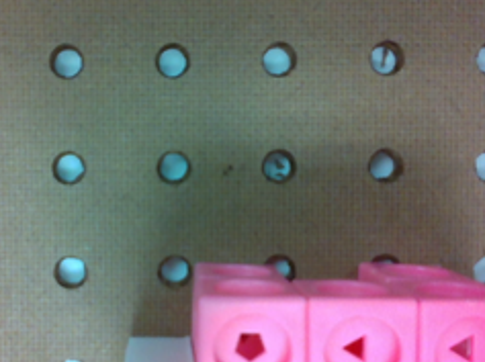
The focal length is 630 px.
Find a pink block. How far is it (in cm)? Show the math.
Pixel: (361, 324)
Opposite edges: (310, 342), (416, 342)
Span in the image = 416 - 310 = 106 px
Actual span: about 1.9 cm
Distance from the camera = focal length * actual span / span in the image = 630 * 1.9 / 106 = 11.3 cm
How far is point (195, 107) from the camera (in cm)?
15.0
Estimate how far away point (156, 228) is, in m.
0.15
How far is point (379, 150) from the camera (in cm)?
15.1
